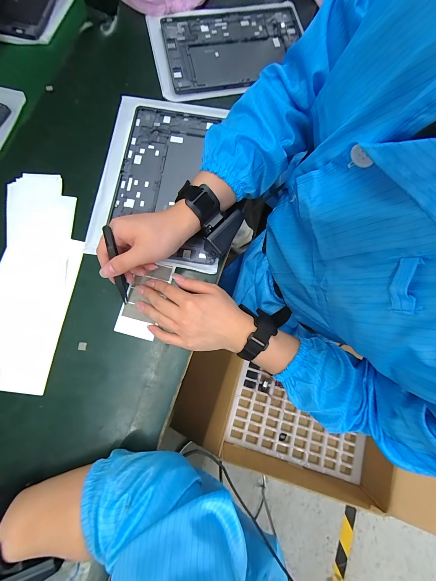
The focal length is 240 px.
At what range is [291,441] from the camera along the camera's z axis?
0.838m

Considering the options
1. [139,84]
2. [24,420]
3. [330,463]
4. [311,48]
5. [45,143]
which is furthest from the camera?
[330,463]

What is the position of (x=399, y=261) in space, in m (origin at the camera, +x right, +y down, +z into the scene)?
(0.130, -0.021, 0.172)

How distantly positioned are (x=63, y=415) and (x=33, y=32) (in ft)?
2.272

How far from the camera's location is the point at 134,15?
464mm

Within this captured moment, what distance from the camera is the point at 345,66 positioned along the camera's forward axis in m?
0.206

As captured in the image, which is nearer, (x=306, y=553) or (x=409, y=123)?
(x=409, y=123)

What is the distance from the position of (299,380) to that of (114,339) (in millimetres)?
256

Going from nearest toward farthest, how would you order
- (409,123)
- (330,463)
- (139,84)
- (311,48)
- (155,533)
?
1. (409,123)
2. (155,533)
3. (311,48)
4. (139,84)
5. (330,463)

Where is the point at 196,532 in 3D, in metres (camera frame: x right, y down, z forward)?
(-0.019, 0.207, 0.205)

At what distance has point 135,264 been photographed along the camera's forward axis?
0.958 feet

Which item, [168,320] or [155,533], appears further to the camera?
[168,320]

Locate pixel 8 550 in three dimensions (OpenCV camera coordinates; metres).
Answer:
(-0.202, 0.251, 0.233)

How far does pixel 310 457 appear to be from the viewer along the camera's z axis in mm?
834

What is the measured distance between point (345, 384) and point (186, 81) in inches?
21.43

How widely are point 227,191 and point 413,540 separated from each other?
54.62 inches

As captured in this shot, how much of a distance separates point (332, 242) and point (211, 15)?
533mm

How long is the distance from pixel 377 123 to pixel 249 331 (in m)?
0.238

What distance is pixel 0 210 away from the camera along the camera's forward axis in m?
0.382

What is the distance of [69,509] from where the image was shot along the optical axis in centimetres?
24.5

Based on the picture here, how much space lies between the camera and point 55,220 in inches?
14.55

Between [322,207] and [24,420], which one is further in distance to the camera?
[24,420]

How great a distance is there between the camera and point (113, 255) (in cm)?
29.2
